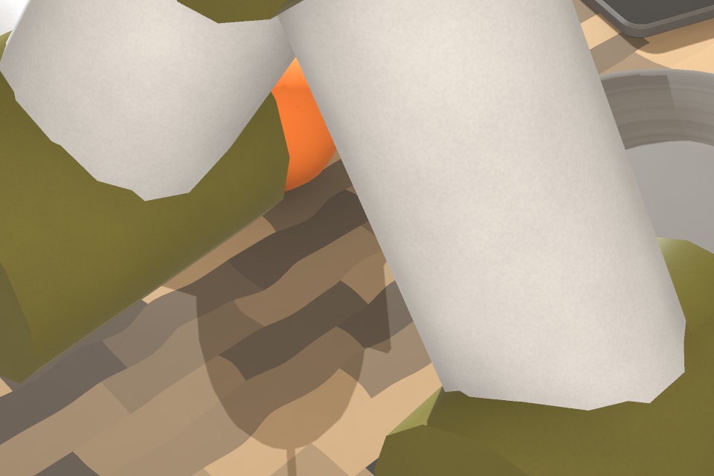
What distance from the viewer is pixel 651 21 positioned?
1.993ft

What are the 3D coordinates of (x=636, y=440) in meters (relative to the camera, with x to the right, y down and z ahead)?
(0.062, 0.045, 0.265)

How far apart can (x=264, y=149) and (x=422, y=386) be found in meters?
0.154

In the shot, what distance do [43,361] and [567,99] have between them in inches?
5.67

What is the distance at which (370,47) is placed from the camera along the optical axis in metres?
0.241

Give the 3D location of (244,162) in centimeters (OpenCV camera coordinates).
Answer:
(-3.0, -2.0, 31.6)

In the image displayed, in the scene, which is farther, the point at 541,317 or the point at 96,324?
the point at 96,324

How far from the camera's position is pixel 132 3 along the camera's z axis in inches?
10.07

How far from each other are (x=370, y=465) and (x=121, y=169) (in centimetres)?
17.4

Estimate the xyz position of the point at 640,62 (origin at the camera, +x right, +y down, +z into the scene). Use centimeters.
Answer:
(14.3, -8.8, 59.5)

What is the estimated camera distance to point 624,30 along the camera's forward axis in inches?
24.05

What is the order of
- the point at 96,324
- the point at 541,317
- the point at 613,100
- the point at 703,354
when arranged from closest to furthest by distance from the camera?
1. the point at 541,317
2. the point at 703,354
3. the point at 96,324
4. the point at 613,100

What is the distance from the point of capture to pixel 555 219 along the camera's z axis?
0.253 metres

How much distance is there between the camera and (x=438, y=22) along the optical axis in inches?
9.30

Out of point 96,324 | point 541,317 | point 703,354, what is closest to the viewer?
point 541,317

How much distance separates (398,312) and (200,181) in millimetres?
179

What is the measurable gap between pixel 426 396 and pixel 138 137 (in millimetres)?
196

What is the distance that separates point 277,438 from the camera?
1.396 feet

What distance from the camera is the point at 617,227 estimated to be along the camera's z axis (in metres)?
0.262

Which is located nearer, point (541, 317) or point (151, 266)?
point (541, 317)

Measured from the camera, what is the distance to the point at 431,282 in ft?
0.872

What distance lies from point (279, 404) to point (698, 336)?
19.2 cm
